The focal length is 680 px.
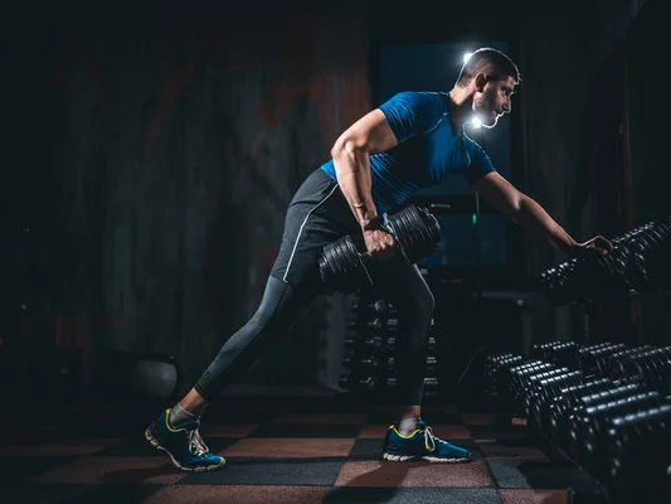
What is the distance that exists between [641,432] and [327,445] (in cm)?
176

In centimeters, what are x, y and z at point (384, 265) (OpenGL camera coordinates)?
(15, -4, -201)

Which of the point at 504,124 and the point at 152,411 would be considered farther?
the point at 504,124

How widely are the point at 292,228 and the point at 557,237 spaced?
907mm

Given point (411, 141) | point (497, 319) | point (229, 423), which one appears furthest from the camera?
point (497, 319)

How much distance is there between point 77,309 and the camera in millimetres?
4685

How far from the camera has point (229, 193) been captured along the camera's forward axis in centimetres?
466

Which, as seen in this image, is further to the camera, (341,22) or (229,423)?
(341,22)

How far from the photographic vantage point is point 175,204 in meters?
4.68

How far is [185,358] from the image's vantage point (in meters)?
4.59

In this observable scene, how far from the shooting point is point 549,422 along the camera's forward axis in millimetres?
1428

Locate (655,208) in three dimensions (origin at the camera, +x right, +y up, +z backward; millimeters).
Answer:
(1355, 184, -2864)

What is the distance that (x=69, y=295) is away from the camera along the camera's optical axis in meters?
4.69

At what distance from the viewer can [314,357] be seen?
178 inches

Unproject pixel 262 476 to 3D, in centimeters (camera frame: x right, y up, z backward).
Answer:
(-22, -66, -201)

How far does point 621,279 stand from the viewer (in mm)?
1941

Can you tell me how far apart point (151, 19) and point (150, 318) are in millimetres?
2087

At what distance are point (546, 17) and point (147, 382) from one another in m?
3.45

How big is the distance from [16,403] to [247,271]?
63.1 inches

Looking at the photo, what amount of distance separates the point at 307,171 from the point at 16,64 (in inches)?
85.4

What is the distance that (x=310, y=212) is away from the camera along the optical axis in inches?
81.2

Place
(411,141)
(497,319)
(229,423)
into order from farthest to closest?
(497,319)
(229,423)
(411,141)
